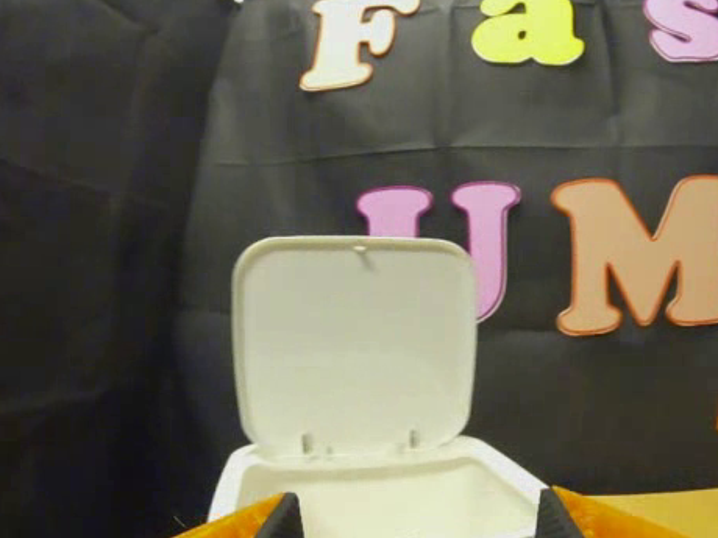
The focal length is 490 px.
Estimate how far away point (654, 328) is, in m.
0.807
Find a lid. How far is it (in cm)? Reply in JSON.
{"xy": [353, 306], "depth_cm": 39.1}
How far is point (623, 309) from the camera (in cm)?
82.7
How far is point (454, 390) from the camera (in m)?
0.411
